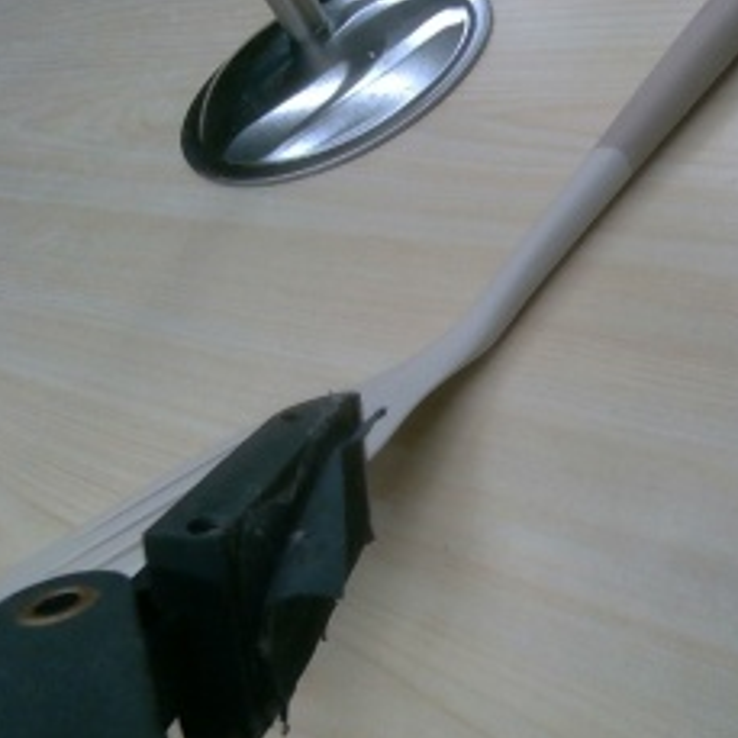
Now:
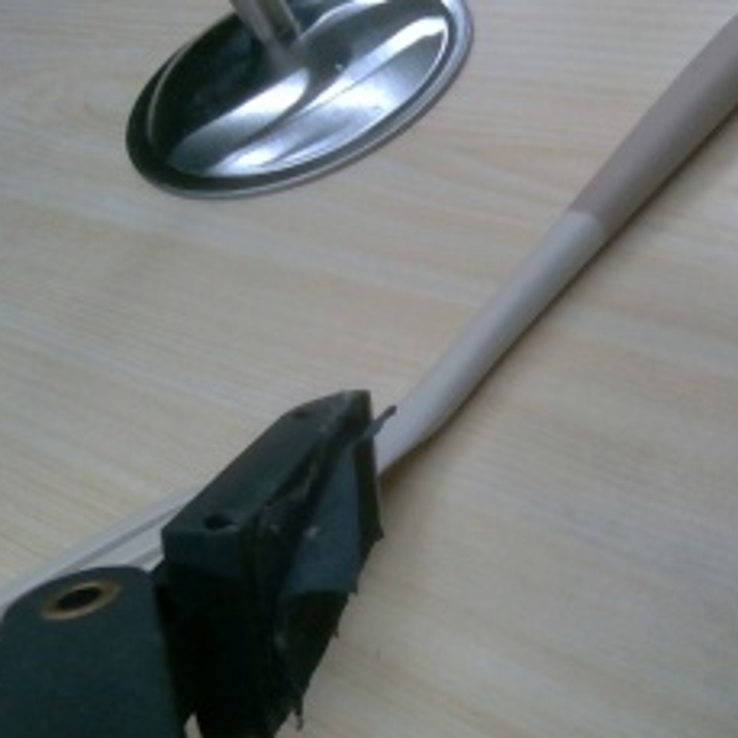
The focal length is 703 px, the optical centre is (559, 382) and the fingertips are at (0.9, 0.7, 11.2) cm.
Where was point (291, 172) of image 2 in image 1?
[334, 152]
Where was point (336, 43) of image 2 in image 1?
[370, 34]
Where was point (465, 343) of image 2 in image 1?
[504, 275]
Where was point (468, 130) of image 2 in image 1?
[495, 99]
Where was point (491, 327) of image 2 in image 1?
[527, 258]
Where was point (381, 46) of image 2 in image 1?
[410, 35]
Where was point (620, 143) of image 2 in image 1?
[638, 86]
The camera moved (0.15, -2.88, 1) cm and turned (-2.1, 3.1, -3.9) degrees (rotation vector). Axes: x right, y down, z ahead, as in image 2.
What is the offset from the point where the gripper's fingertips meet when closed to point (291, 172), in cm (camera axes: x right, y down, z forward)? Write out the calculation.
In image 1: (334, 152)
Lens distortion: small
Without the rotation = (334, 152) rotated by (2.1, -3.1, 3.9) degrees = (306, 102)
Disparity in y = 102 − 172 = -70 px
Pixels from centre = 102 − 382 = -280 px
Depth = (focal length × move down − pixels from centre × move ahead) ÷ disparity = (703 × (-2.88) − (-280) × 1) ÷ (-70) = (-2024.64 − (-280)) ÷ (-70) = -1744.64 ÷ (-70) = 24.9 cm
Right of the camera = (x − centre x) × depth ÷ focal length = (291 − 559) × 24.9 ÷ 703 = -9.5 cm
Down from the camera = (y − centre y) × depth ÷ focal length = (172 − 382) × 24.9 ÷ 703 = -7.4 cm
From the fingertips = (right, down, depth) − fingertips = (-9.5, -7.4, 24.9) − (0.9, 0.7, 11.2) = (-10.4, -8.1, 13.7) cm
Is that point where the fingertips would close? no
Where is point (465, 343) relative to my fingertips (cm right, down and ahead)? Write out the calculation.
In image 1: (504, 275)
Lens distortion: small
Without the rotation = (504, 275) rotated by (2.1, -3.1, 3.9) degrees = (473, 243)
Disparity in y = 243 − 343 = -100 px
Pixels from centre = 243 − 382 = -139 px
Depth = (focal length × move down − pixels from centre × move ahead) ÷ disparity = (703 × (-2.88) − (-139) × 1) ÷ (-100) = (-2024.64 − (-139)) ÷ (-100) = -1885.64 ÷ (-100) = 18.9 cm
Right of the camera = (x − centre x) × depth ÷ focal length = (465 − 559) × 18.9 ÷ 703 = -2.5 cm
Down from the camera = (y − centre y) × depth ÷ focal length = (343 − 382) × 18.9 ÷ 703 = -1.0 cm
From the fingertips = (right, down, depth) − fingertips = (-2.5, -1.0, 18.9) − (0.9, 0.7, 11.2) = (-3.4, -1.7, 7.7) cm
Is that point where the fingertips would close? no
